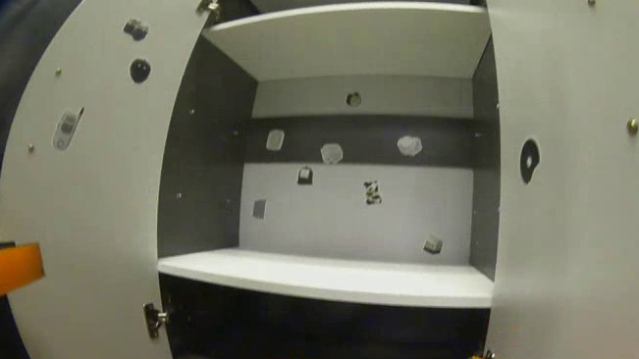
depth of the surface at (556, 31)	16 cm
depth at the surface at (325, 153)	66 cm
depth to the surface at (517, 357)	18 cm
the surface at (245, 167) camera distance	70 cm
